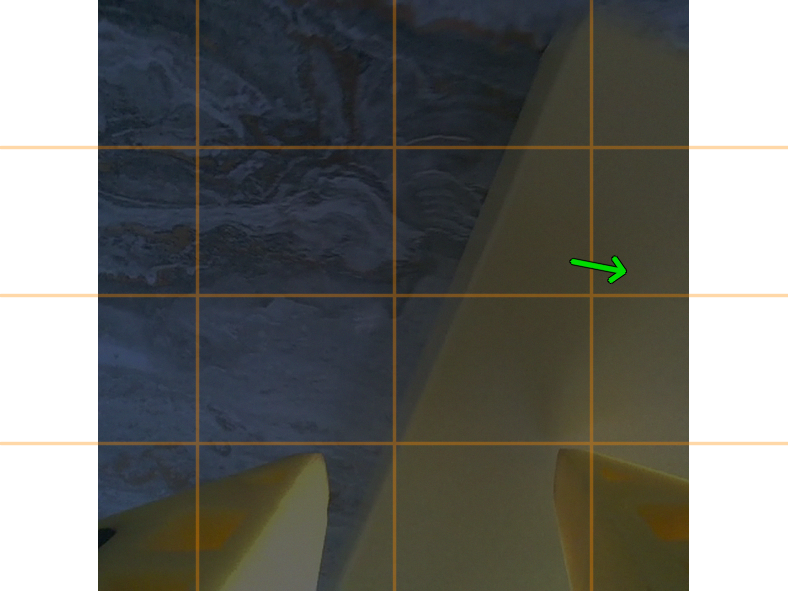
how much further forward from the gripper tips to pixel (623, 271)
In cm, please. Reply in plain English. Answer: Depth-wise, along the approach, pixel (623, 271) lies in front of the fingers by 4 cm.
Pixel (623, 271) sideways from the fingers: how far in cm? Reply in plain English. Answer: The left/right gap between the gripper fingers and pixel (623, 271) measures 4 cm to the right.
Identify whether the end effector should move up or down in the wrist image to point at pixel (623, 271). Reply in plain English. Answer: To be aimed dead at pixel (623, 271), I should move in my camera view up.
